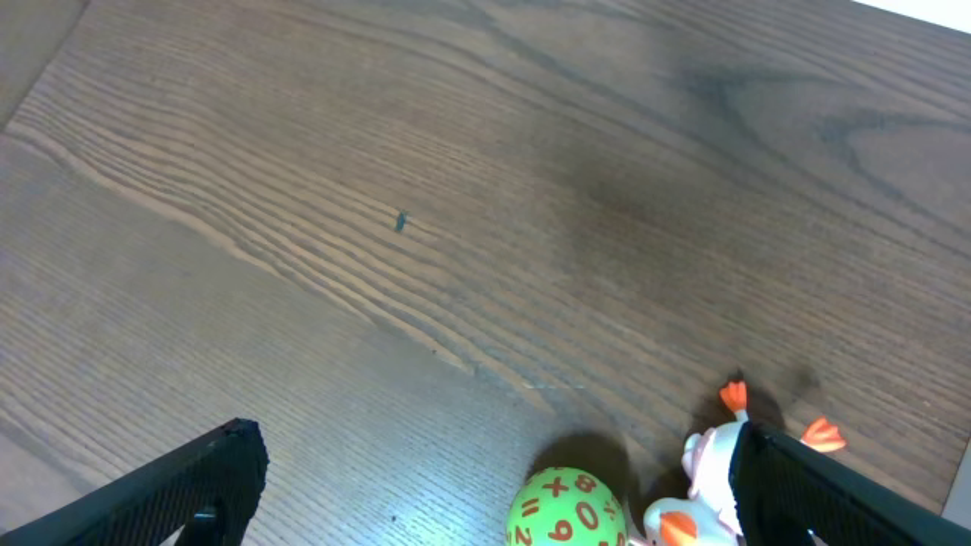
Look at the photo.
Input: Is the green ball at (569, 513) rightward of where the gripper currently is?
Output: Yes
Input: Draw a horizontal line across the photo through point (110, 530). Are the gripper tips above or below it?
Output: Above
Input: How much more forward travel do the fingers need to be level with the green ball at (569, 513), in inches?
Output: ~4.0 inches
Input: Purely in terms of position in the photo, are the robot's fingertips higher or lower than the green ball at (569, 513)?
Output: Higher
